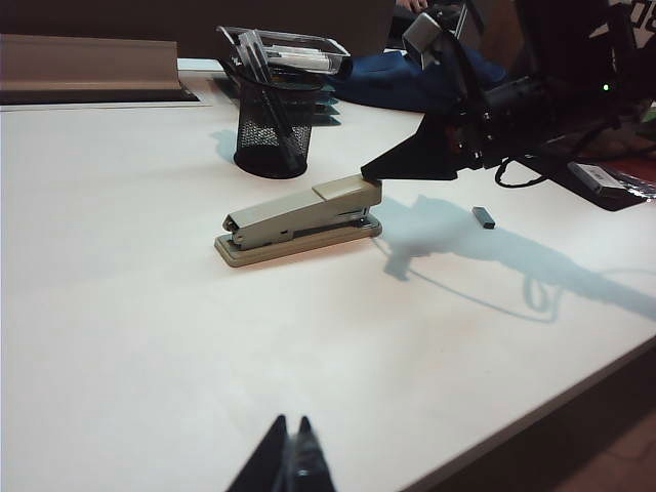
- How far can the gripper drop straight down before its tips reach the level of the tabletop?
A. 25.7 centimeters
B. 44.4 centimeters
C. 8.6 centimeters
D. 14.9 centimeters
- D. 14.9 centimeters
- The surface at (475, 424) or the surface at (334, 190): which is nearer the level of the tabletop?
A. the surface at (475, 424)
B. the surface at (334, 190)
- A. the surface at (475, 424)
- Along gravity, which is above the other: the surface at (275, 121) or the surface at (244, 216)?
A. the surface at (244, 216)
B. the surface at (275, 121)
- B. the surface at (275, 121)
